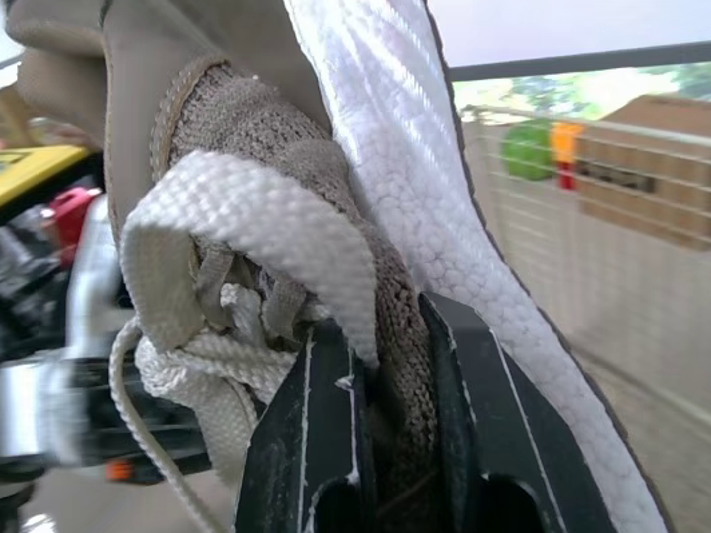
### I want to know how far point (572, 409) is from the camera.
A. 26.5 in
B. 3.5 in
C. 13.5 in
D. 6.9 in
B

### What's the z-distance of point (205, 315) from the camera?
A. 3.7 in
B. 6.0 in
A

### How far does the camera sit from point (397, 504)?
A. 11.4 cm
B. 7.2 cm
B

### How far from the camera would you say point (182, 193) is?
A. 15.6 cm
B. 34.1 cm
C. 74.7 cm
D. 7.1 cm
D

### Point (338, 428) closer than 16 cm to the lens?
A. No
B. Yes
B

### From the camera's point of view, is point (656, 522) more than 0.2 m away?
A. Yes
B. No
B

